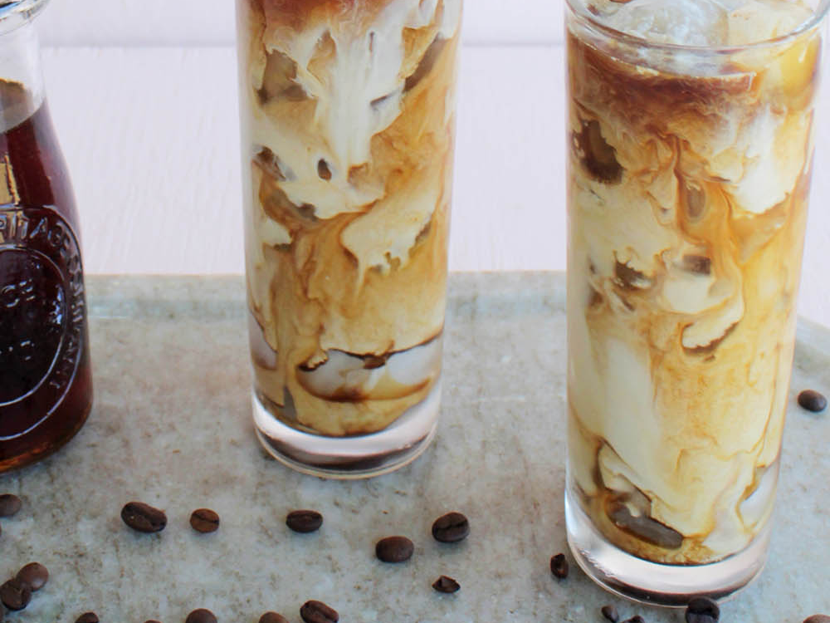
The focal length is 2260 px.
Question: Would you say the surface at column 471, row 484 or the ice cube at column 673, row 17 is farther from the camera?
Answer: surface at column 471, row 484

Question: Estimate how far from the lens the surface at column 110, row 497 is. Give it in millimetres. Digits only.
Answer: 623

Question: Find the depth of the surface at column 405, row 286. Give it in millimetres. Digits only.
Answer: 609

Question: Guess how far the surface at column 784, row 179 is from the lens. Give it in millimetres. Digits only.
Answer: 543

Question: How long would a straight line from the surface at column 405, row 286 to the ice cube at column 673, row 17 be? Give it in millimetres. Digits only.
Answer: 119

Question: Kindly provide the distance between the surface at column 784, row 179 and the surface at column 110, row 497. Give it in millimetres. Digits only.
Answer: 209

